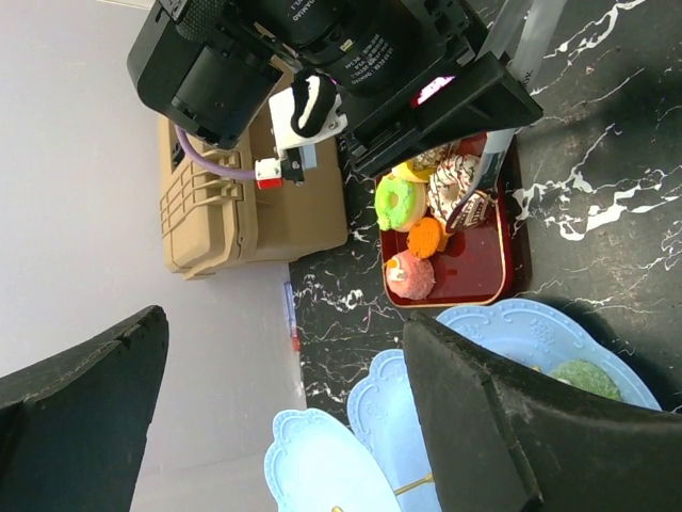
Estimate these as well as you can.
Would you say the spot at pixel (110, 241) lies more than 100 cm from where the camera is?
No.
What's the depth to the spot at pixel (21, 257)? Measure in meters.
It's roughly 0.619 m from the lens.
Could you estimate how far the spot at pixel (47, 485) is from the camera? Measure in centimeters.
It's 7.1 cm away.
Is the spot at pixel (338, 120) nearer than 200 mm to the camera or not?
No.
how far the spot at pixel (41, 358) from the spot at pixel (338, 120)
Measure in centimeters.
That's roughly 57.5 cm.
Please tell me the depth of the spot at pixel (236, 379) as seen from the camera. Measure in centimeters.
Roughly 74.2 cm.
